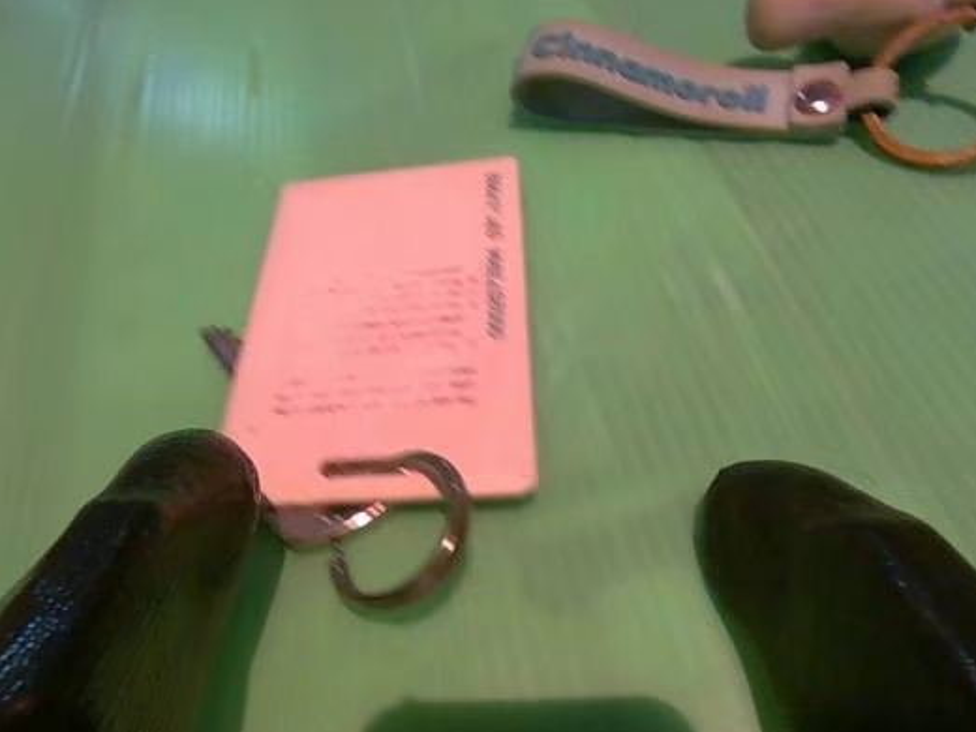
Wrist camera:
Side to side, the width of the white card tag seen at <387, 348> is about 52mm.
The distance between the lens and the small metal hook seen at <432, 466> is 118mm.
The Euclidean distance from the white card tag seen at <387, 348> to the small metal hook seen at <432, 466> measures 27mm.
